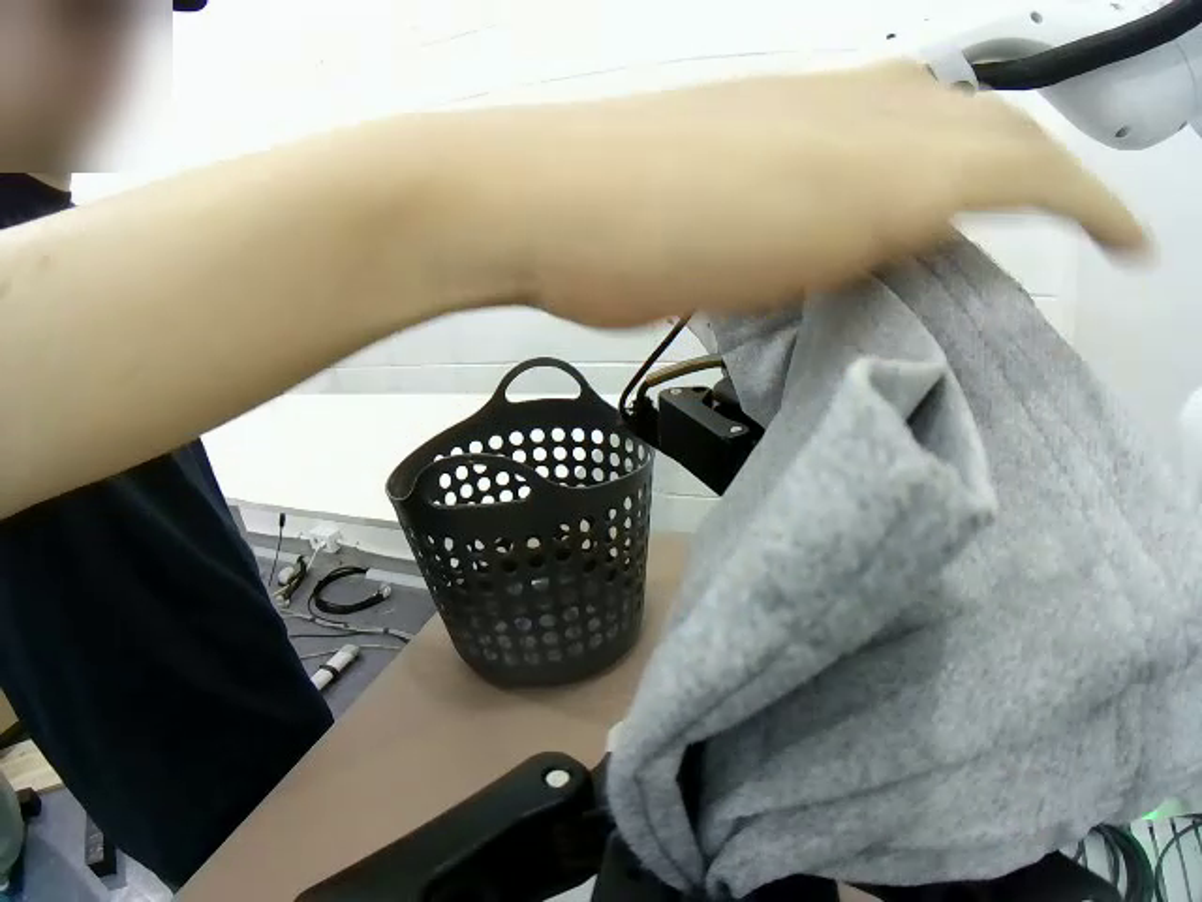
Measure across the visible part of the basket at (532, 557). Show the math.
True span ≈ 28.9 cm
Opposite edges: (450, 427), (632, 645)
Span in the image = √((632 − 450)² + (645 − 427)²) = 284 px
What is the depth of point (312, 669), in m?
1.82
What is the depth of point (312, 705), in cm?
60.5
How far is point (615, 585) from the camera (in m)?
0.58
